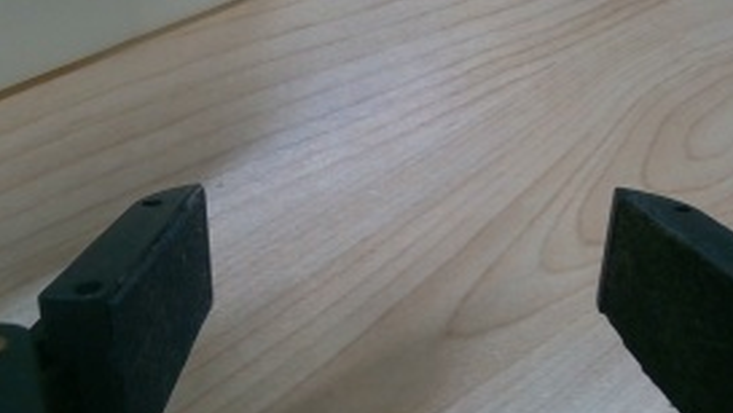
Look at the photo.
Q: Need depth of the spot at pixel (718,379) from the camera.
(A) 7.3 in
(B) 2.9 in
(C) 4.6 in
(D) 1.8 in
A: (B) 2.9 in
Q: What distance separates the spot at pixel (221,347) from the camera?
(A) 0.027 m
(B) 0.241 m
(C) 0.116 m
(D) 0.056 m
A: (C) 0.116 m
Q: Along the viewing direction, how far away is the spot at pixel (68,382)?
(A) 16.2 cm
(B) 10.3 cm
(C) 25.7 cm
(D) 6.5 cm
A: (D) 6.5 cm
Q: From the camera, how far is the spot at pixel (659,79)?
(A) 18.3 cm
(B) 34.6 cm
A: (A) 18.3 cm
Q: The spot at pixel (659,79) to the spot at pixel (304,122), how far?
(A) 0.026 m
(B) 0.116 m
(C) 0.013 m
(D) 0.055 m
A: (B) 0.116 m
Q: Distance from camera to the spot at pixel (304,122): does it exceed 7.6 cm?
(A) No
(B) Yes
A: (B) Yes
